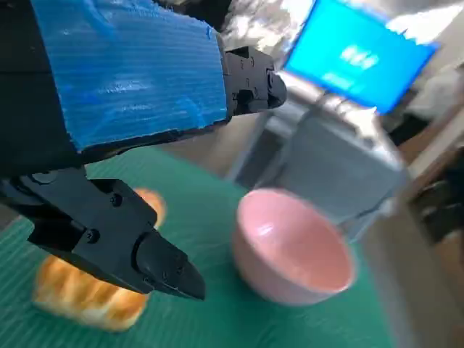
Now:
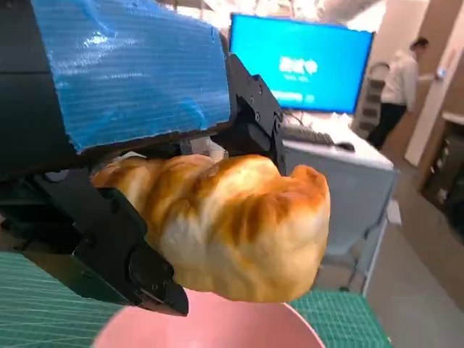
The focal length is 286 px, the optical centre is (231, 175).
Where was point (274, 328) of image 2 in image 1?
[312, 236]
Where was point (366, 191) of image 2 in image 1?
[373, 183]
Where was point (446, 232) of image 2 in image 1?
[414, 242]
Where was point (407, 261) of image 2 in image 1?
[374, 253]
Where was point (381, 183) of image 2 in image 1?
[388, 180]
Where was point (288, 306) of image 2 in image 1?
[326, 225]
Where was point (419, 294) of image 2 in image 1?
[373, 280]
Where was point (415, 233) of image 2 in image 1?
[389, 235]
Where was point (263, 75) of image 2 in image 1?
[325, 56]
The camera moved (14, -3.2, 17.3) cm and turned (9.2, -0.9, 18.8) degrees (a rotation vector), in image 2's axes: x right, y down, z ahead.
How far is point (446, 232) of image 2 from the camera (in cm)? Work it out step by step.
Match in image 1: (414, 242)
Lens distortion: small
Corrected for the turn = (414, 242) rotated by (-9.2, 0.9, -18.8) degrees = (447, 225)
Parallax in y = 225 - 232 = -7 px, too small to triangulate
Depth by eye: about 226.8 cm
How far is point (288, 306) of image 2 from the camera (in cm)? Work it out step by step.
Match in image 1: (326, 225)
Lens distortion: small
Corrected for the turn = (326, 225) rotated by (-9.2, 0.9, -18.8) degrees = (353, 238)
Parallax in y = 238 - 306 = -68 px
Pixels from centre = 238 - 175 = 63 px
Depth = (focal length * move down - pixels from centre * move ahead) / parallax = (286 * (-3.2) - 63 * 17.3) / (-68) = (-915.2 - 1089.9) / (-68) = -2005.1 / (-68) = 29.5 cm
